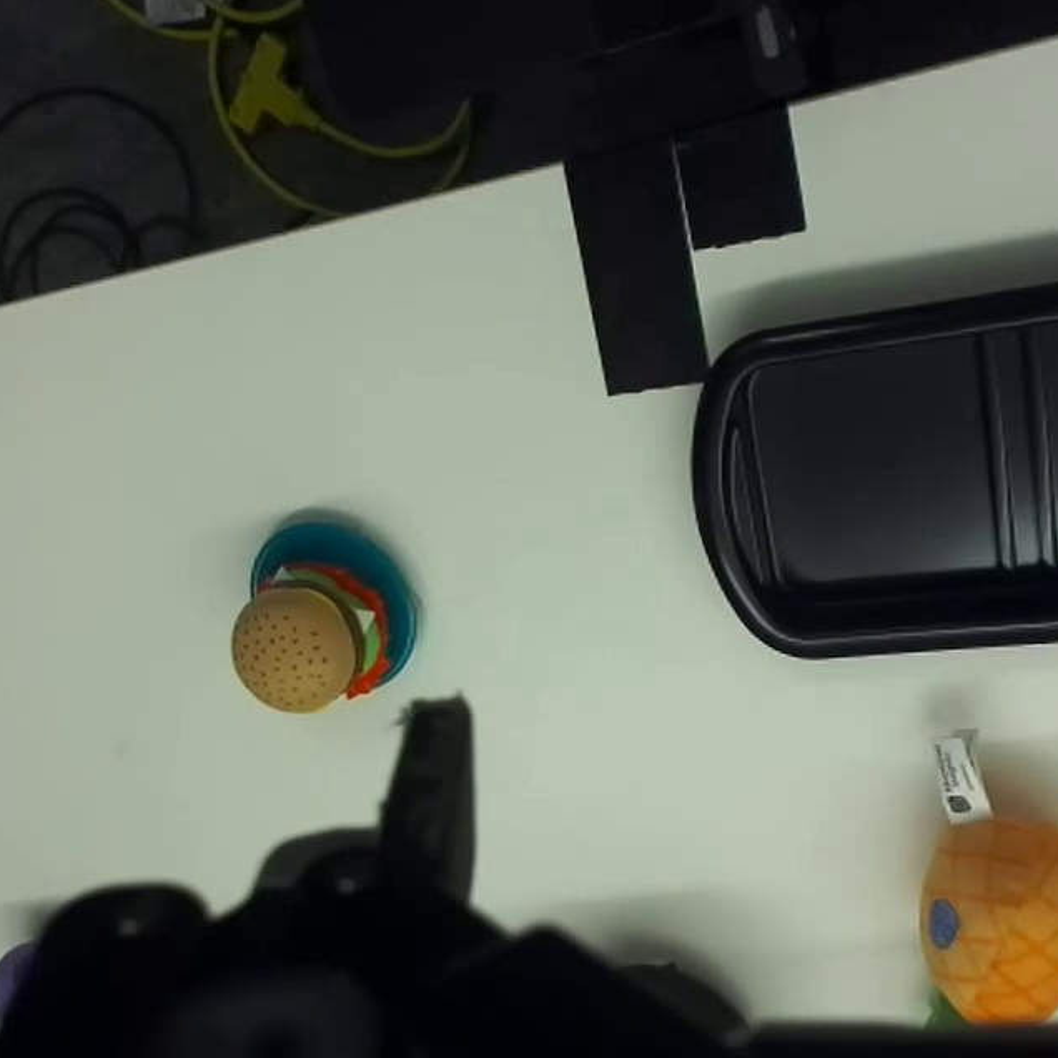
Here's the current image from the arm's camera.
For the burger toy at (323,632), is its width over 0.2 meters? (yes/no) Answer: No
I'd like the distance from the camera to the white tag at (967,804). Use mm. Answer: 565 millimeters
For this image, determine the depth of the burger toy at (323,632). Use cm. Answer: 62.1 centimeters
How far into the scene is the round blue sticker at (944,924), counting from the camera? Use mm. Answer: 561 millimeters
